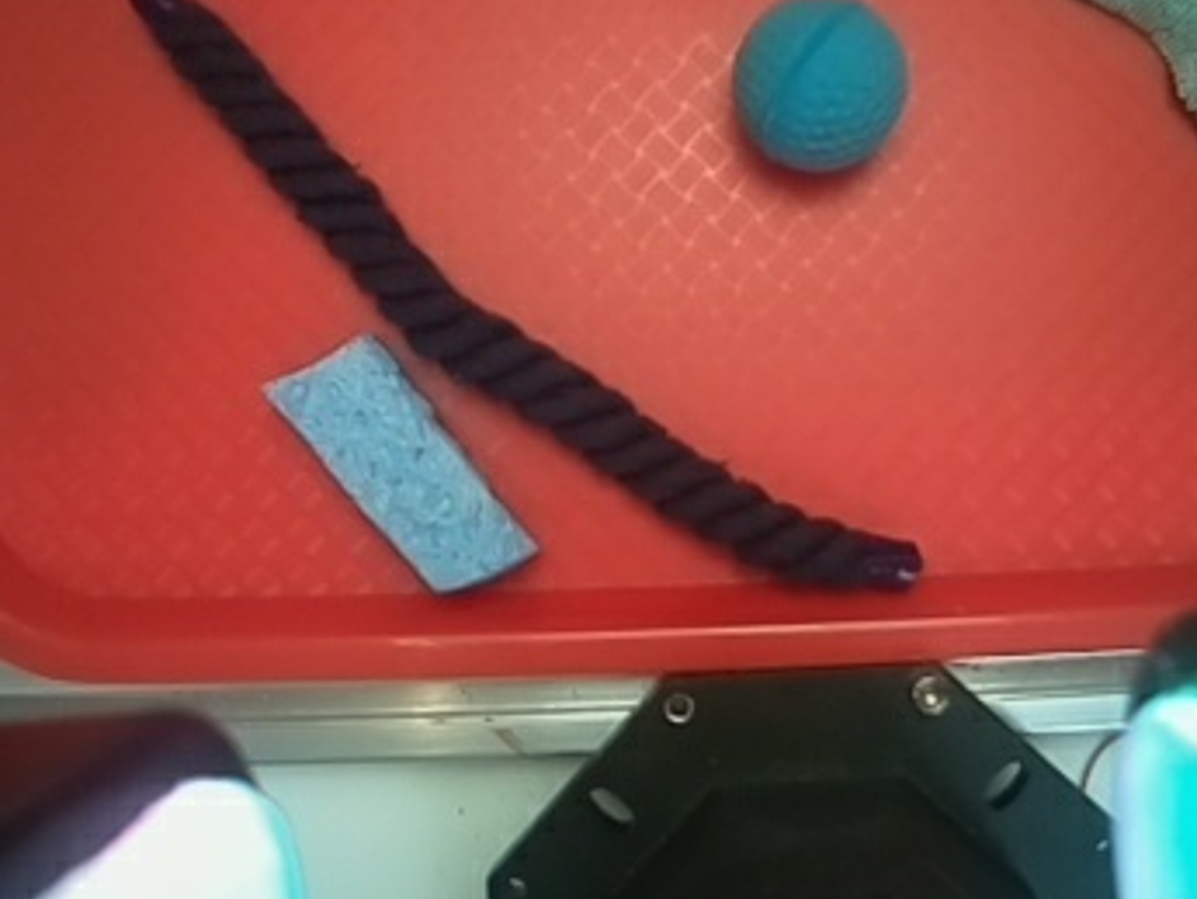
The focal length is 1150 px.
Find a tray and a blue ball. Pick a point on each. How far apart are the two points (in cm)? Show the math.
Tray: pixel (19, 536), depth ≈ 27.7 cm
Blue ball: pixel (820, 81), depth ≈ 25.2 cm
Offset in the image plane ≈ 22.2 cm
Depth offset = 27.7 − 25.2 = 2.5 cm
Distance = √(offset in the image plane² + depth offset²) = √(22.2² + 2.5²) = 22.3 cm
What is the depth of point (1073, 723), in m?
0.28
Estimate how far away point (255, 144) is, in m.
0.28
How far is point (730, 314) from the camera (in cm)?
28.4
